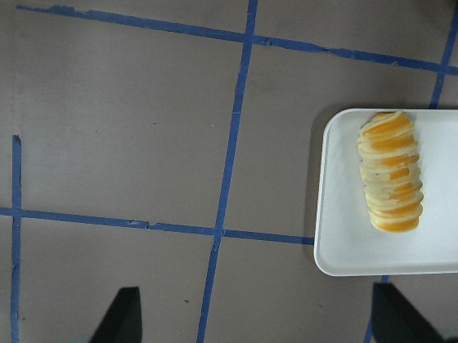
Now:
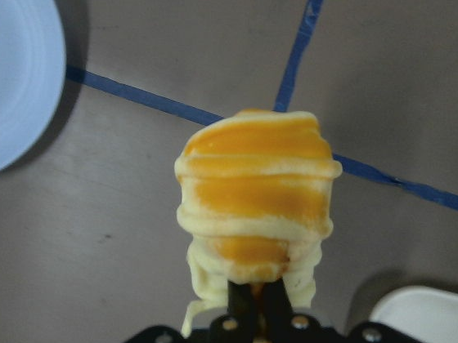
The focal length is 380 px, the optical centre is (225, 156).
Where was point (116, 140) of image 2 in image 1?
[148, 58]
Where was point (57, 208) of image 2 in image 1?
[117, 112]
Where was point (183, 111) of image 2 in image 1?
[189, 29]
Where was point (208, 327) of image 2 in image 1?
on the gripper
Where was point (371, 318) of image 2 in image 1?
[325, 134]
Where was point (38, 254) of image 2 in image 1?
[111, 146]
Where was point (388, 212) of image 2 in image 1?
[325, 69]
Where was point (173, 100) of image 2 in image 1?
[181, 23]
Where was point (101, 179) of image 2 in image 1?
[143, 86]
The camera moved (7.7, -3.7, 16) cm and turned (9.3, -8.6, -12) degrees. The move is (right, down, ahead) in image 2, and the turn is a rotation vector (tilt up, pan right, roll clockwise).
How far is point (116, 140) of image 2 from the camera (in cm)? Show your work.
In image 1: (148, 58)
Lens distortion: small
With the camera's turn undone = (148, 58) rotated by (-9.3, 8.6, 12) degrees = (222, 115)
Disparity in x = 222 − 116 = 106 px
Pixels from centre = 222 − 225 = -3 px
Depth = (focal length × move right − pixels from centre × move ahead) / disparity = (380 × 7.7 − (-3) × 16) / 106 = (2926 − (-48)) / 106 = 2974 / 106 = 28.1 cm
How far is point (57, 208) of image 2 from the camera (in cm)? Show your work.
In image 1: (117, 112)
Lens distortion: small
With the camera's turn undone = (117, 112) rotated by (-9.3, 8.6, 12) degrees = (182, 159)
Disparity in x = 182 − 57 = 125 px
Pixels from centre = 182 − 225 = -43 px
Depth = (focal length × move right − pixels from centre × move ahead) / disparity = (380 × 7.7 − (-43) × 16) / 125 = (2926 − (-688)) / 125 = 3614 / 125 = 28.9 cm
